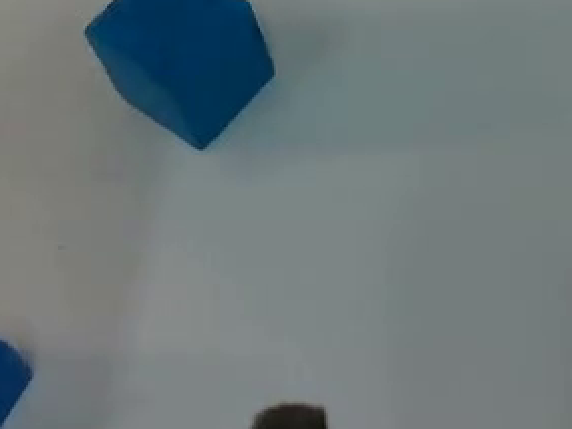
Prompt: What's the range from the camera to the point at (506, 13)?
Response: 517 mm.

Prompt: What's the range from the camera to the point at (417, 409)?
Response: 443 mm.

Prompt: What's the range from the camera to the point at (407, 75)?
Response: 512 mm.

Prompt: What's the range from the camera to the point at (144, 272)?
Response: 491 mm.

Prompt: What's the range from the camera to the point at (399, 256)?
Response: 473 mm.

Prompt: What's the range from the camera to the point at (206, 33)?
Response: 480 mm.

